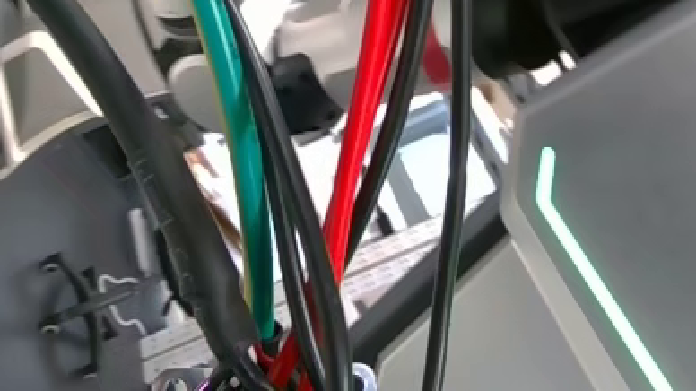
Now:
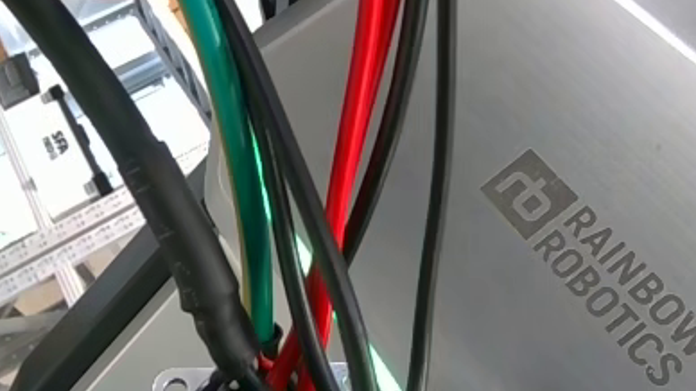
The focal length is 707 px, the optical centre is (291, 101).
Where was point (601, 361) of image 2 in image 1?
out of view
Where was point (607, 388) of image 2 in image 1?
out of view
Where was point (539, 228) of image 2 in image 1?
out of view
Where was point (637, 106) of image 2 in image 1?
out of view
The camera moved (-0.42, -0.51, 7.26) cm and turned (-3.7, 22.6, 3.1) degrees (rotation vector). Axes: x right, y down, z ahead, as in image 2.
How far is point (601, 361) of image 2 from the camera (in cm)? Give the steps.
Same point in image 1: out of view, so can't triangulate
Depth by eye ≈ 14.9 cm
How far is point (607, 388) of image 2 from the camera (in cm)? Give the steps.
Same point in image 1: out of view, so can't triangulate
Depth by eye ≈ 14.7 cm
